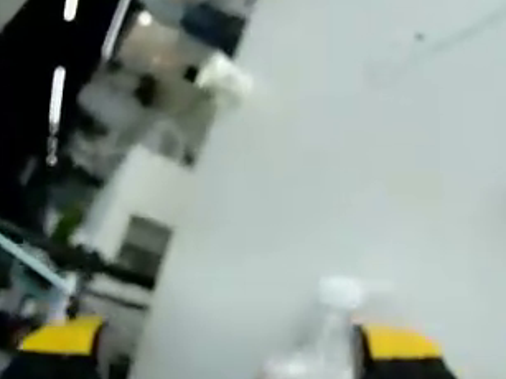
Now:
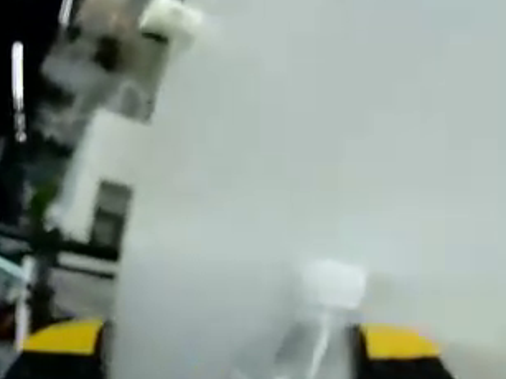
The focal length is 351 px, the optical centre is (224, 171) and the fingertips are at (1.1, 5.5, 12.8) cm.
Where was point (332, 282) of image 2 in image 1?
[337, 296]
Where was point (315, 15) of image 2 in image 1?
[346, 102]
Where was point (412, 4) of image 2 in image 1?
[419, 101]
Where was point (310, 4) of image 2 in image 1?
[343, 91]
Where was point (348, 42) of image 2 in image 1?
[367, 127]
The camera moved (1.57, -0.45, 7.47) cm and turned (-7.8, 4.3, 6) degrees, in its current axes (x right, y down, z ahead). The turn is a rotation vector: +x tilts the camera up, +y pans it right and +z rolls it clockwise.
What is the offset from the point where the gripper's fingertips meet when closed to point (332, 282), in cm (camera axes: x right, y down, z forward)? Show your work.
Same point in image 1: (337, 296)
Lens distortion: too large to triangulate
Depth ≈ 13.7 cm
Right of the camera ≈ 4.5 cm
Down from the camera ≈ 4.7 cm
From the fingertips = (right, down, depth) - fingertips = (4.5, 4.7, 13.7) - (1.1, 5.5, 12.8) = (3.4, -0.8, 0.9) cm
Between the fingers? maybe
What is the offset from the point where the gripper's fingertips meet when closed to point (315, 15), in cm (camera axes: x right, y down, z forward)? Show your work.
Same point in image 1: (346, 102)
Lens distortion: too large to triangulate
Depth ≈ 24.9 cm
Right of the camera ≈ 7.1 cm
Down from the camera ≈ -12.2 cm
From the fingertips = (right, down, depth) - fingertips = (7.1, -12.2, 24.9) - (1.1, 5.5, 12.8) = (6.0, -17.7, 12.1) cm
Between the fingers? no
